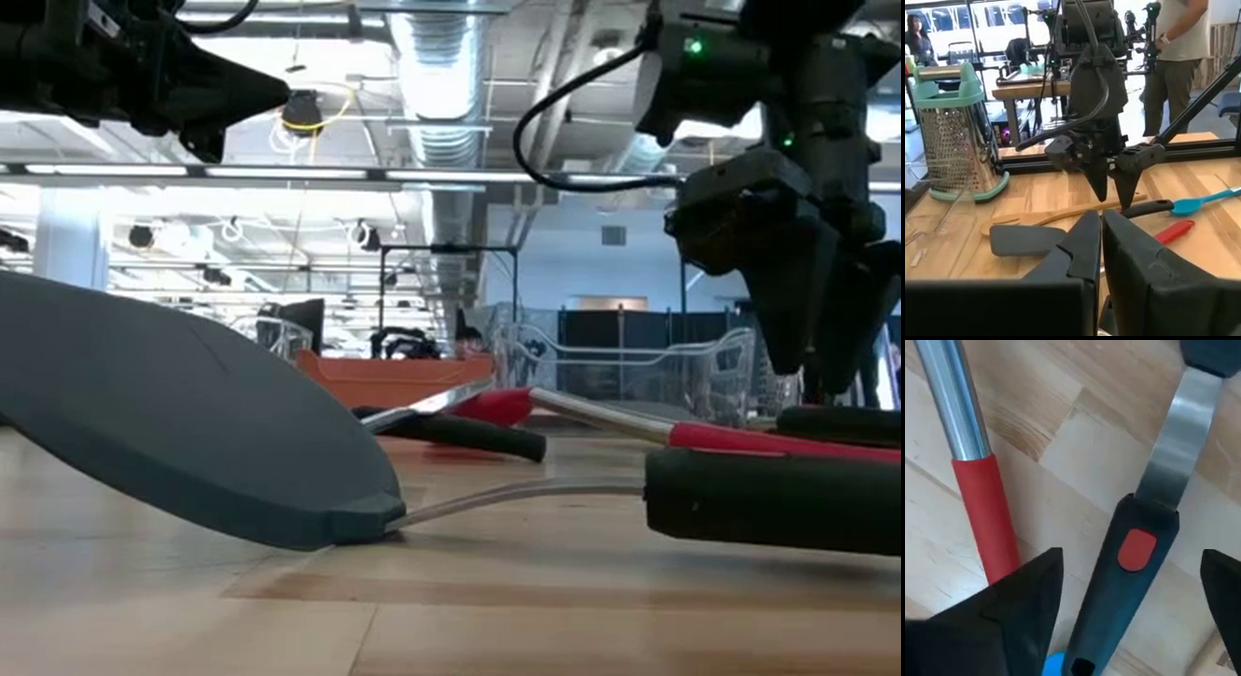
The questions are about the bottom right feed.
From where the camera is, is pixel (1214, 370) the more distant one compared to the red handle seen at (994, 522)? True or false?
false
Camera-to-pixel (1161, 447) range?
12.5 centimetres
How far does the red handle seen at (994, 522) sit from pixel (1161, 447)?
8.6 centimetres
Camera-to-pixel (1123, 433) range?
13.9 centimetres
